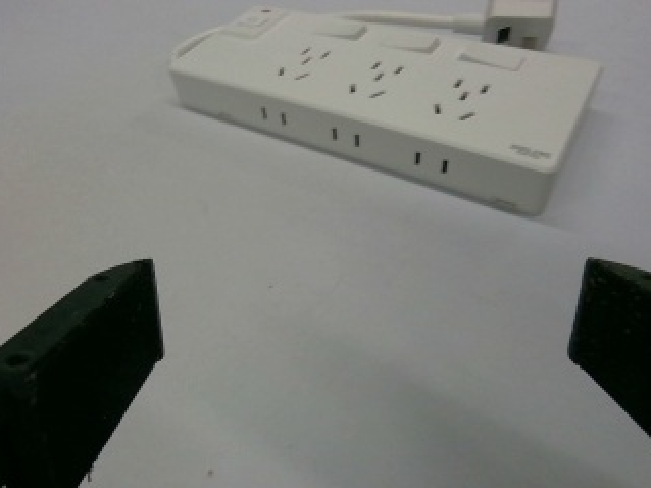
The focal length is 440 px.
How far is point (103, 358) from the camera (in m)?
0.072
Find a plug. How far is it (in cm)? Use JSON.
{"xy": [517, 25], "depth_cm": 23.8}
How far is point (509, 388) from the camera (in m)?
0.141
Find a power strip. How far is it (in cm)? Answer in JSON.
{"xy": [452, 111], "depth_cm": 19.6}
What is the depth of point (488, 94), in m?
0.200
